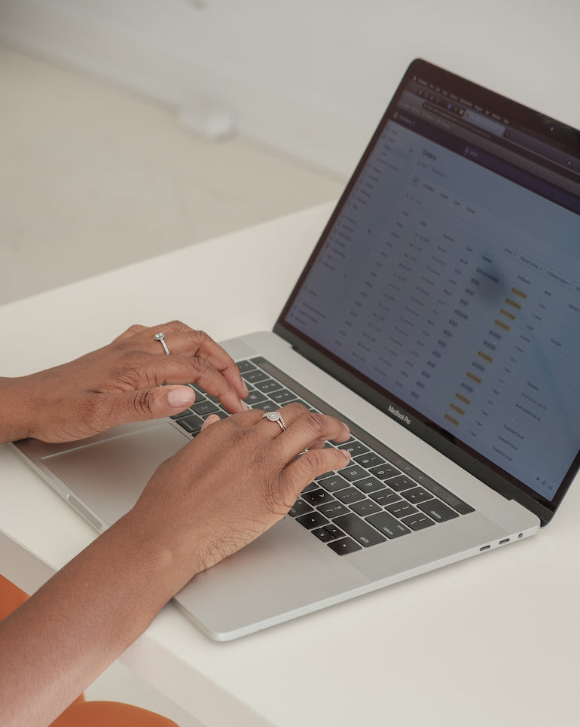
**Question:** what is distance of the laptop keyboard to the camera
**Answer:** 0.985m.

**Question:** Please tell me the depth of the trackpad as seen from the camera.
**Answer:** 0.993m.

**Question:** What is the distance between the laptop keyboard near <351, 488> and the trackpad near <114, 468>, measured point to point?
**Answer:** 0.164m.

